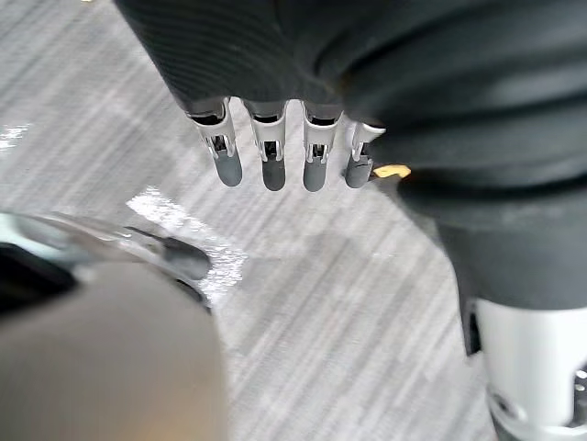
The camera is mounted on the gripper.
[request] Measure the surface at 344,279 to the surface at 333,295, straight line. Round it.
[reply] 0.04 meters
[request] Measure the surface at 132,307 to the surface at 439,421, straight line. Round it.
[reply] 0.91 meters
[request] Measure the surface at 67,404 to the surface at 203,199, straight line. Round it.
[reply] 0.48 meters
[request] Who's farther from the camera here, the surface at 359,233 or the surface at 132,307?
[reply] the surface at 359,233
